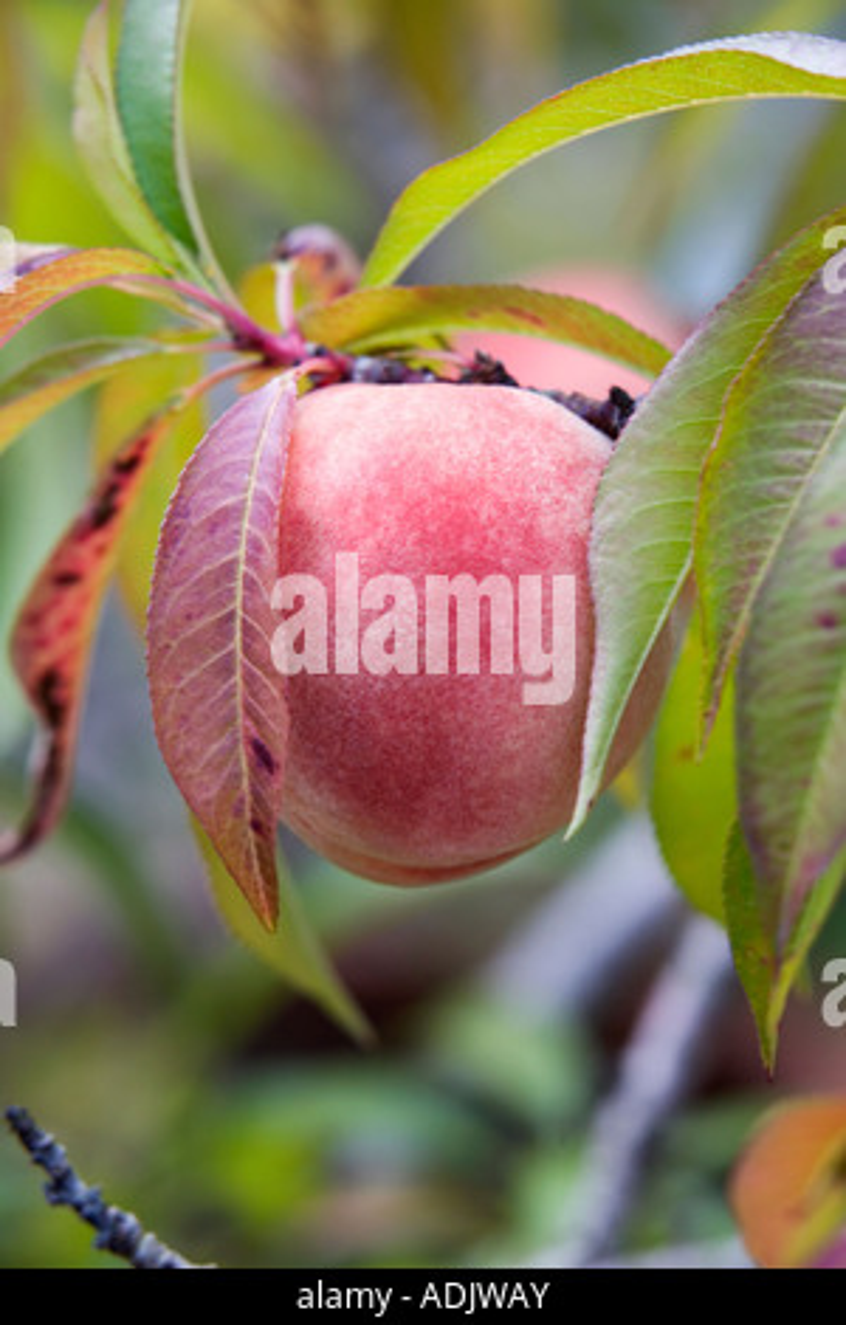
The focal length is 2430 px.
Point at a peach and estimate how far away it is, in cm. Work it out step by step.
Location: (421, 723)
Opposite edges: (432, 880), (449, 384)
Size in the image = sqrt((449 - 432)**2 + (880 - 384)**2) = 496 px
Actual size ~ 6.5 cm
Depth = focal length * actual size / size in the image = 2430 * 6.5 / 496 = 31.8 cm
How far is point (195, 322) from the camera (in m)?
0.359
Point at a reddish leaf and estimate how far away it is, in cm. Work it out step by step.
Location: (227, 641)
Opposite edges: (243, 398), (260, 917)
Size in the image = sqrt((260 - 243)**2 + (917 - 398)**2) = 519 px
Actual size ~ 6.6 cm
Depth = focal length * actual size / size in the image = 2430 * 6.6 / 519 = 30.9 cm
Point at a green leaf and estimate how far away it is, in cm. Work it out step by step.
Location: (480, 314)
Opposite edges: (308, 314), (669, 353)
Size in the image = sqrt((669 - 308)**2 + (353 - 314)**2) = 363 px
Actual size ~ 5.2 cm
Depth = focal length * actual size / size in the image = 2430 * 5.2 / 363 = 34.8 cm
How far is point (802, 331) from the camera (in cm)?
28.9
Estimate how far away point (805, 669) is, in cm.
26.9
